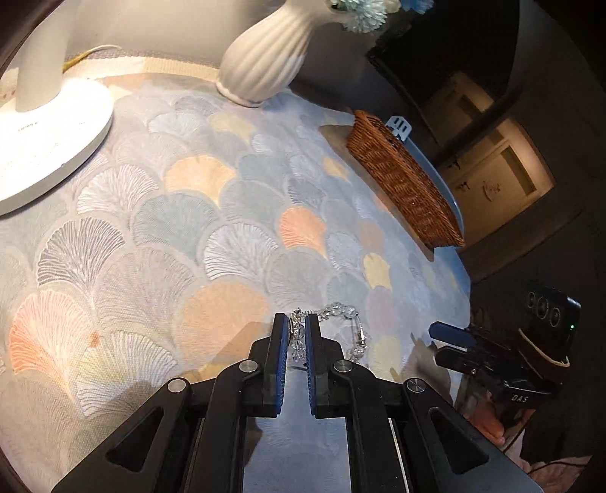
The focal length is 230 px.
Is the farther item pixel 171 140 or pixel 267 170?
pixel 267 170

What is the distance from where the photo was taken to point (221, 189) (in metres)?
0.159

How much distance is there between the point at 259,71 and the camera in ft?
0.634

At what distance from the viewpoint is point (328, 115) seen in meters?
0.397

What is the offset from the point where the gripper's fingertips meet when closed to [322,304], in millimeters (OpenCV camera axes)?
(18, -3, 34)

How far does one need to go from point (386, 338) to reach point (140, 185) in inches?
8.91

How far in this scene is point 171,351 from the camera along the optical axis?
0.093m

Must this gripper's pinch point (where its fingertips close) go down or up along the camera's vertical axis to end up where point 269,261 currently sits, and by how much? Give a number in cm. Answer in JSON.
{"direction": "up", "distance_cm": 3.4}

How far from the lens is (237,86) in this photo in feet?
0.694

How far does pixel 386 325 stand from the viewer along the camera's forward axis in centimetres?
19.8

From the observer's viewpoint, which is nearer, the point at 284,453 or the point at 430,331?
the point at 284,453

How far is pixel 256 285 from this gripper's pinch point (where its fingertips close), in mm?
33

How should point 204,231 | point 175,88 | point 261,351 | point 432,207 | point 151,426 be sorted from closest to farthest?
point 151,426 < point 261,351 < point 204,231 < point 175,88 < point 432,207

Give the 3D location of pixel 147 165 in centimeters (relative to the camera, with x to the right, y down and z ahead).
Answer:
(-10.4, -6.5, 12.8)

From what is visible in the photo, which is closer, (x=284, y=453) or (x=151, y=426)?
(x=151, y=426)

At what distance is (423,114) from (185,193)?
69.2 cm

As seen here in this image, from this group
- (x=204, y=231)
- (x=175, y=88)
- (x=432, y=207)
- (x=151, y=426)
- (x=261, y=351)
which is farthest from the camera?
(x=432, y=207)

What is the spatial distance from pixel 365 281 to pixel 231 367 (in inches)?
6.28

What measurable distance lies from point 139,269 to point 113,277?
15 millimetres

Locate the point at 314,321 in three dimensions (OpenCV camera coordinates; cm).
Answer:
(0.8, 3.1, 11.5)

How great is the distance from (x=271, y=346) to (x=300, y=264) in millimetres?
86

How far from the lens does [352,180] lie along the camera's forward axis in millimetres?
303

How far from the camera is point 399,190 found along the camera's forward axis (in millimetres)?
345

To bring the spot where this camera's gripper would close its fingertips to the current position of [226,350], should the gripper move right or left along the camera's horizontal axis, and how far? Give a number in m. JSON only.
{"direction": "left", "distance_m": 0.037}

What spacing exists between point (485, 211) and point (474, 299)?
204.2cm

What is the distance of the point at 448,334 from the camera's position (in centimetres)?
19.8

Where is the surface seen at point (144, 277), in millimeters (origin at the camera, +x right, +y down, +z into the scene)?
(-79, 9, 101)
